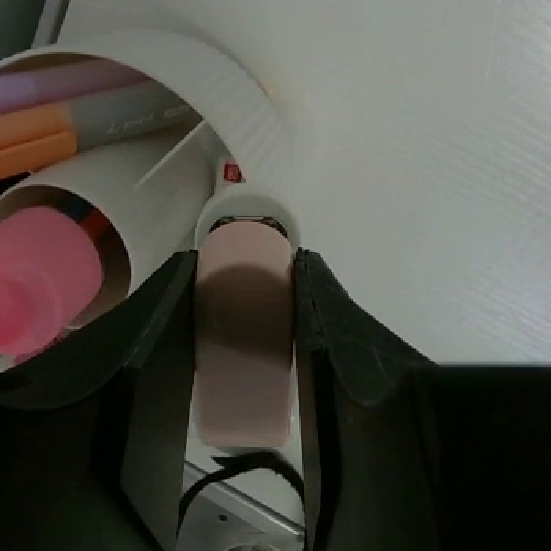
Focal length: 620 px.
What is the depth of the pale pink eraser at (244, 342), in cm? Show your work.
True size ~ 5.2 cm
Opposite edges: (244, 221), (244, 446)
Apparent size = 446 - 221 = 225 px
Depth = focal length * true size / apparent size = 620 * 5.2 / 225 = 14.3 cm
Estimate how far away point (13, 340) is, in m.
0.203
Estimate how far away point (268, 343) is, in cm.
13.4
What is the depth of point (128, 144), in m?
0.261
